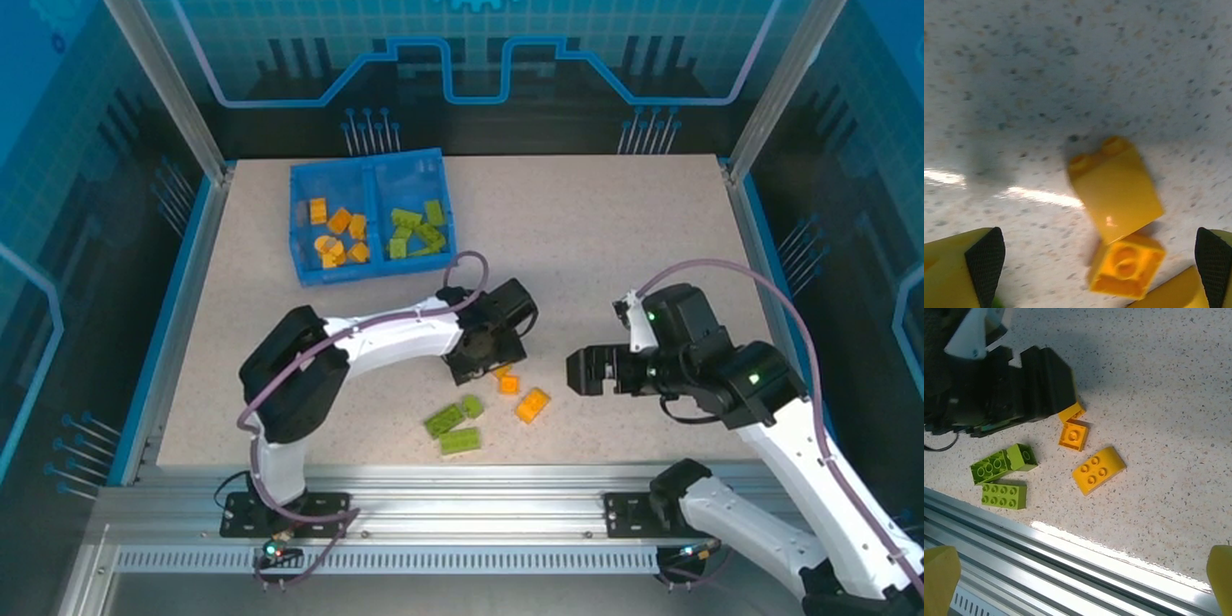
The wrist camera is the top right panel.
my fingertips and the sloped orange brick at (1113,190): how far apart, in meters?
About 0.025 m straight-line.
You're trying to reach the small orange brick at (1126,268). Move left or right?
My answer: right.
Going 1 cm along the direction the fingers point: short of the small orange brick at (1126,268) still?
yes
